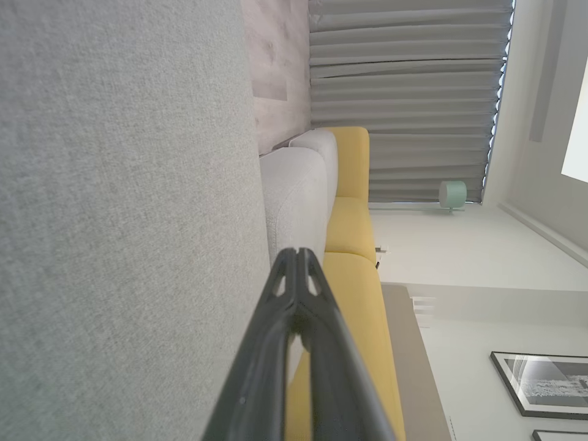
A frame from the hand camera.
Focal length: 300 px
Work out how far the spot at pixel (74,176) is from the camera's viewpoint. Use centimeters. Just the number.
12.9
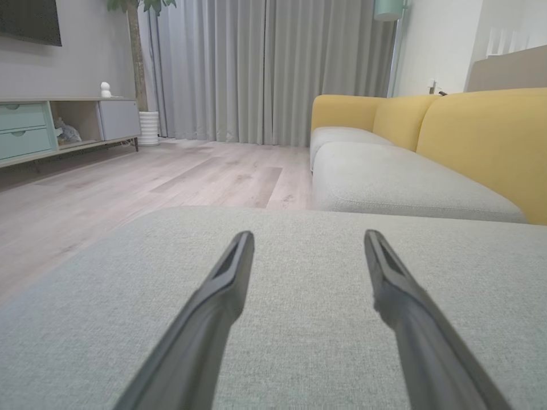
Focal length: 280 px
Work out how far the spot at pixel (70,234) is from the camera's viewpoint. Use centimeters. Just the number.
121.7
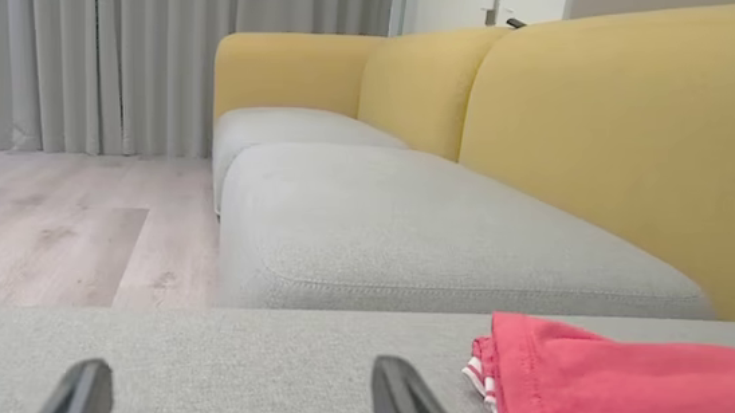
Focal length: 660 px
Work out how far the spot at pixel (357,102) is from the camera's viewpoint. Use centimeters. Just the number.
298.8
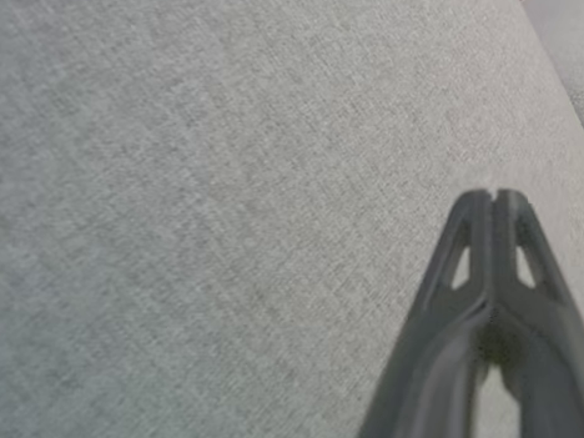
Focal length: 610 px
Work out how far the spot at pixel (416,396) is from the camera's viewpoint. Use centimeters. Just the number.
6.6
